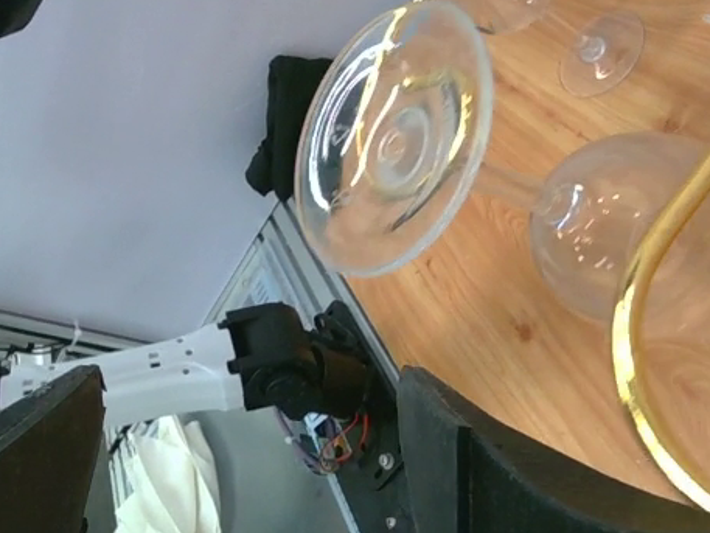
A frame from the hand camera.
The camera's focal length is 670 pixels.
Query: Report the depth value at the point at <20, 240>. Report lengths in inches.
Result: around 29.8 in
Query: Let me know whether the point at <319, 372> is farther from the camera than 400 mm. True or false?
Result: true
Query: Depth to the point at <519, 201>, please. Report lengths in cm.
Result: around 56.8 cm
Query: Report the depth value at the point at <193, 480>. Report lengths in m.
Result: around 0.807 m
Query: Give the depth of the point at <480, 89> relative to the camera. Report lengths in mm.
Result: around 153 mm
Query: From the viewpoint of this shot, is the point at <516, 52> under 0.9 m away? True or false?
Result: true
